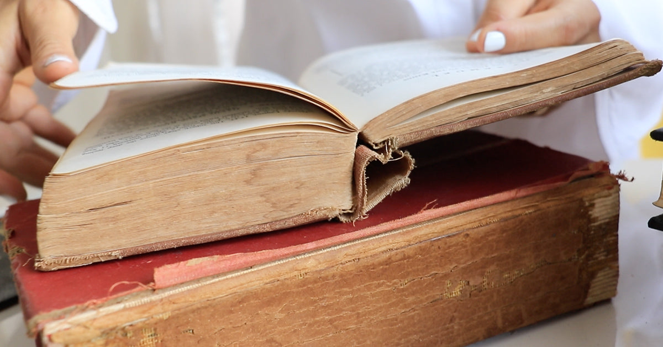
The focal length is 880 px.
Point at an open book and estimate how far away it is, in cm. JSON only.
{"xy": [282, 141], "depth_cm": 39.0}
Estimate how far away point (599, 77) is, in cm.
41.4
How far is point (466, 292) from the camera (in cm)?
41.7
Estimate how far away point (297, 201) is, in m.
0.401
